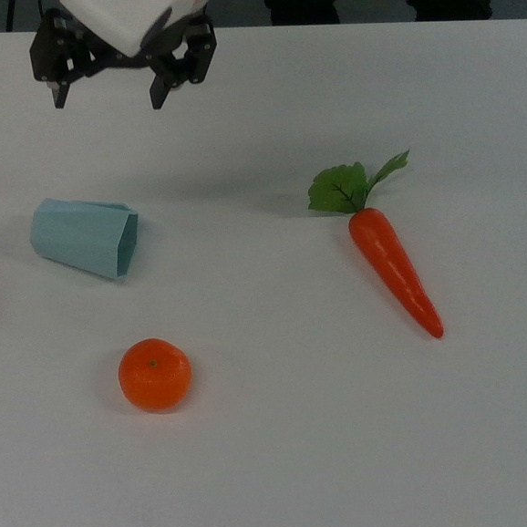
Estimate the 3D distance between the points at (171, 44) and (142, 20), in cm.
9.3
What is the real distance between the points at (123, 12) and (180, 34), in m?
0.100
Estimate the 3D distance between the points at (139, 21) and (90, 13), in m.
0.033
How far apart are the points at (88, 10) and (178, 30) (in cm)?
10.0
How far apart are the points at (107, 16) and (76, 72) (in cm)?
14.8
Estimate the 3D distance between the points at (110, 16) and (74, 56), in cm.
14.7
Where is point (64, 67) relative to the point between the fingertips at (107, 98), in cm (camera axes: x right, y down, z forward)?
-3.1, -1.0, -6.1
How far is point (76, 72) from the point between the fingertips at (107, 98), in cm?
7.1
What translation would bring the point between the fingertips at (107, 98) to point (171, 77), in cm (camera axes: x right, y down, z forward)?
6.1, -0.9, -3.6
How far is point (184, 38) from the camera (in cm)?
68.0
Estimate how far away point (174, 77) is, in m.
0.720
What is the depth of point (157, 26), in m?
0.570
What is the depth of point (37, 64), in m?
0.681
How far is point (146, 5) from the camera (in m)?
0.548
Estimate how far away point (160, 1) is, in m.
0.550
